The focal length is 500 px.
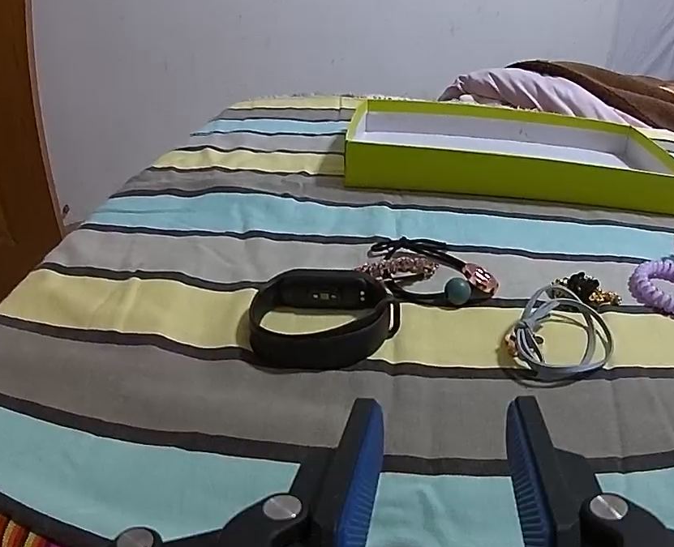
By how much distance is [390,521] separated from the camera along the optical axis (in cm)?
13.9

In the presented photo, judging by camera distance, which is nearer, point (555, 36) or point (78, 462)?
point (78, 462)

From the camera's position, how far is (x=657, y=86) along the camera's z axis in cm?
77.6

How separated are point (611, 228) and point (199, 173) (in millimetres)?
313

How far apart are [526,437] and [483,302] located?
14.9cm

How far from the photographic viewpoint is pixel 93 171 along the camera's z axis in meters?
1.29

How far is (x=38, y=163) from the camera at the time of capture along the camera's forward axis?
89.2 cm

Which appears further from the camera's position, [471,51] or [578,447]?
[471,51]

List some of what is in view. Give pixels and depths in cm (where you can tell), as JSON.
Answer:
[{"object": "striped cloth", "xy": [125, 408], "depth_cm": 18.2}, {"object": "black rubber wristband", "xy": [319, 327]}]

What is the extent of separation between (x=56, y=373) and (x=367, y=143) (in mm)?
243

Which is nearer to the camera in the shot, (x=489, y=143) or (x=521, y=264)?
(x=521, y=264)

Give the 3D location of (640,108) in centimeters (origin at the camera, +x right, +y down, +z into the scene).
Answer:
(49.6, -28.6, 69.2)

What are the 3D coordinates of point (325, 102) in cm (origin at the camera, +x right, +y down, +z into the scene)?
(-1.9, -20.3, 57.3)

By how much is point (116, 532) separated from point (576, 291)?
0.23 meters

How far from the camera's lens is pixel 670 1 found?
1.67m

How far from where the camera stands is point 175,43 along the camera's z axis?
1198 millimetres

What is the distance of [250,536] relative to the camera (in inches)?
2.82

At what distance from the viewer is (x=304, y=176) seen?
377 mm
